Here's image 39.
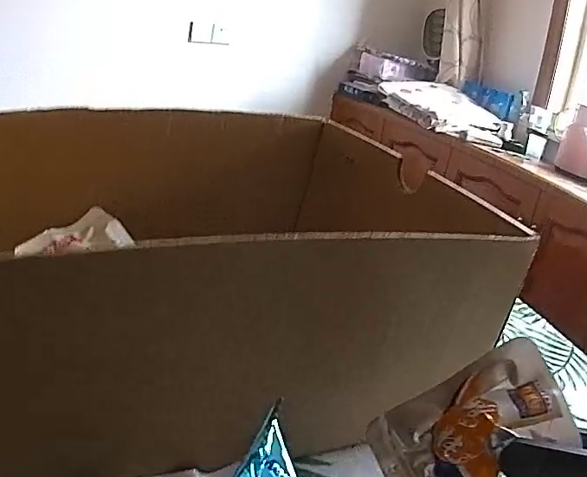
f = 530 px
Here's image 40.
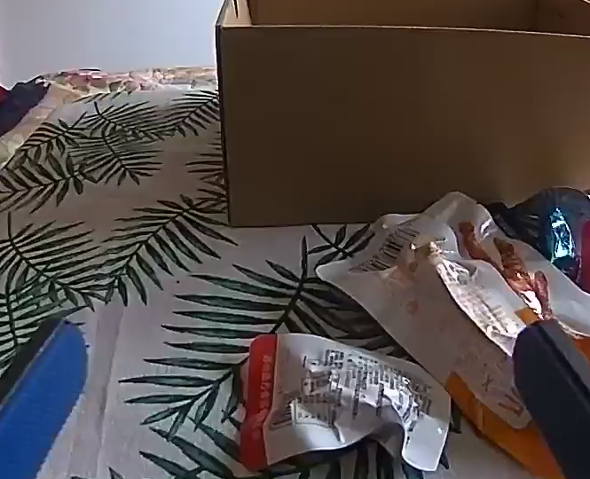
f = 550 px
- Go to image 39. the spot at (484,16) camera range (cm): 194.8
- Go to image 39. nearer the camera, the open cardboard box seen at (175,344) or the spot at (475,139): open cardboard box seen at (175,344)
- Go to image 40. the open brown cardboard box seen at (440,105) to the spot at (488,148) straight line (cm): 4.3
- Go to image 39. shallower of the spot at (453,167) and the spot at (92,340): spot at (92,340)
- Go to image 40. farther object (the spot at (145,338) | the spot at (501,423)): spot at (145,338)
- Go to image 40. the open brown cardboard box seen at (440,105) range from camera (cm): 28.3
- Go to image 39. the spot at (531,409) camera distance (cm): 18.3
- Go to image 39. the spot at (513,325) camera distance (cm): 42.9
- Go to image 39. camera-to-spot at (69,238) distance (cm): 34.2
